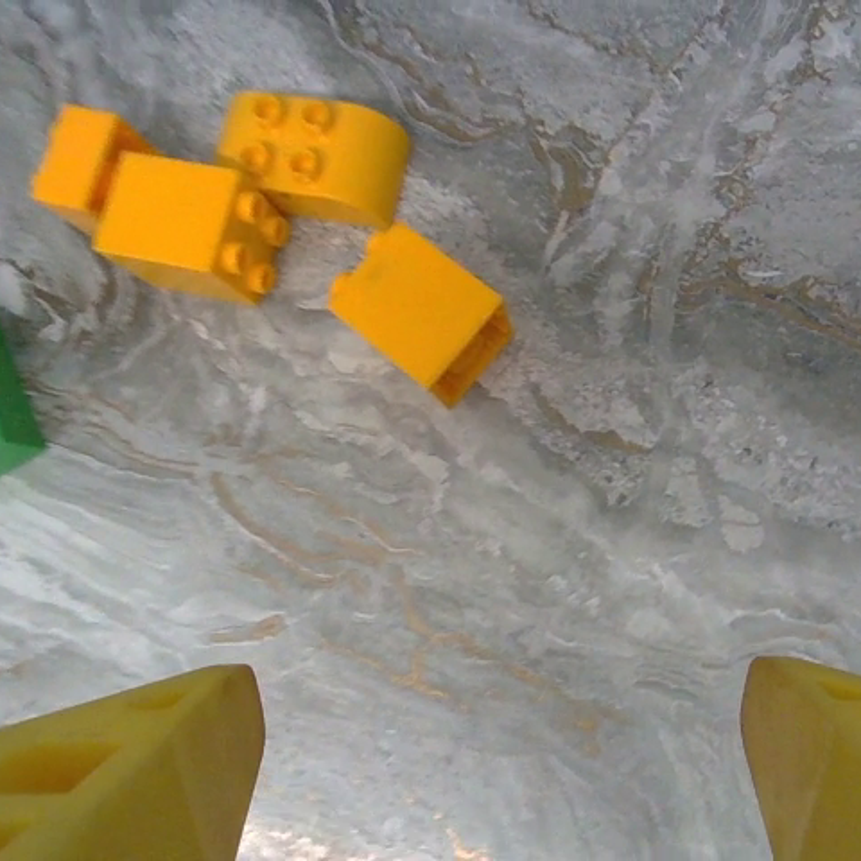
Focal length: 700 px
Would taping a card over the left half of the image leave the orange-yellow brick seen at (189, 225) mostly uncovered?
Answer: no
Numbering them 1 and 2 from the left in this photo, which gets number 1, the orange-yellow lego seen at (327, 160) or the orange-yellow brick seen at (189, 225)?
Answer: the orange-yellow brick
